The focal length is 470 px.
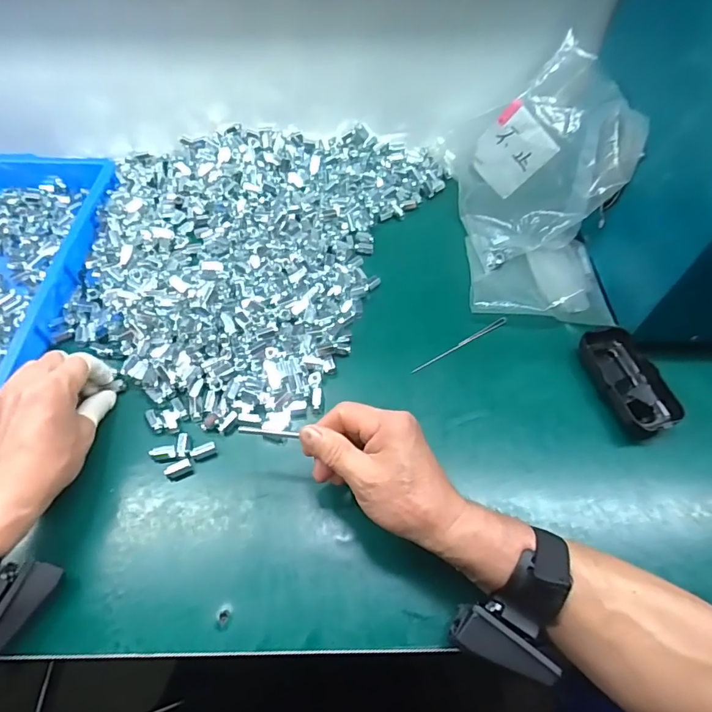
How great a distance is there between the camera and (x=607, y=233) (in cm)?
60.7

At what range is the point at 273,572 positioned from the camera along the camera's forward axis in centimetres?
37.5

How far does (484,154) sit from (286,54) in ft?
0.880

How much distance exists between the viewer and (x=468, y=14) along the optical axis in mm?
539

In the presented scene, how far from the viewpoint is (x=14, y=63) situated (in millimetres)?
584

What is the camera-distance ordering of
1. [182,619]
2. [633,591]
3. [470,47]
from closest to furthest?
[633,591] → [182,619] → [470,47]

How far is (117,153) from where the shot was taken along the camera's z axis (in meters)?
0.635

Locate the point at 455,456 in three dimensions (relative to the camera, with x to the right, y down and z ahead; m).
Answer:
(0.090, 0.091, 0.428)

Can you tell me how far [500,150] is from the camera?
51.9 cm

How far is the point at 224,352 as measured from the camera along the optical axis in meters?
0.453

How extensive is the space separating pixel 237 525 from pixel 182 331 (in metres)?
0.190

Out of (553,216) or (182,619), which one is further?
(553,216)

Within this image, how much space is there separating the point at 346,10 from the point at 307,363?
1.352 ft

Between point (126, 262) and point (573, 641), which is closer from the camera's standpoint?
point (573, 641)

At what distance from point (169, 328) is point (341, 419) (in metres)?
0.210

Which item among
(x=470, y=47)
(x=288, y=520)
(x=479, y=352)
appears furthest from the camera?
(x=470, y=47)

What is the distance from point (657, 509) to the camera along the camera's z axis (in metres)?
0.408

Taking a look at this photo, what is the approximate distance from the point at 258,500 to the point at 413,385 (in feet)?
0.595

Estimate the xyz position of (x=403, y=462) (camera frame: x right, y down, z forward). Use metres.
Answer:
(0.033, 0.075, 0.335)

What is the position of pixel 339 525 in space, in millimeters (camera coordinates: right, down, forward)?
(-14, 141, 395)

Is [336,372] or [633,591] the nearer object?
[633,591]

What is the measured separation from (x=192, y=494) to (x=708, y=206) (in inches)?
19.31

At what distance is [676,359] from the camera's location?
0.466 metres
